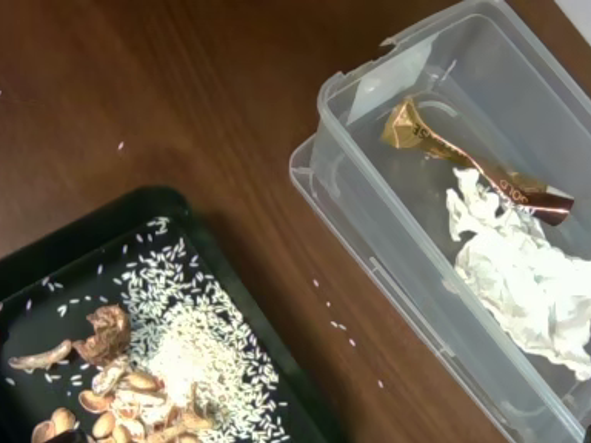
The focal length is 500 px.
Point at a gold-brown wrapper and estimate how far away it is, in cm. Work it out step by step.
Pixel: (407, 133)
Edge pixels: (390, 116), (571, 206)
Apparent span = √((571 − 390)² + (206 − 116)²) = 202 px
Physical span ≈ 17.0 cm
Depth = focal length × physical span ÷ apparent span = 500 × 17.0 ÷ 202 = 42.1 cm
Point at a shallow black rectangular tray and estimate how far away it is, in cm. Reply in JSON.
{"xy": [79, 259], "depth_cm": 35.9}
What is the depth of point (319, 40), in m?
0.458
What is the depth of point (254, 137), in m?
0.419
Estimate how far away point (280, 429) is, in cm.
36.3
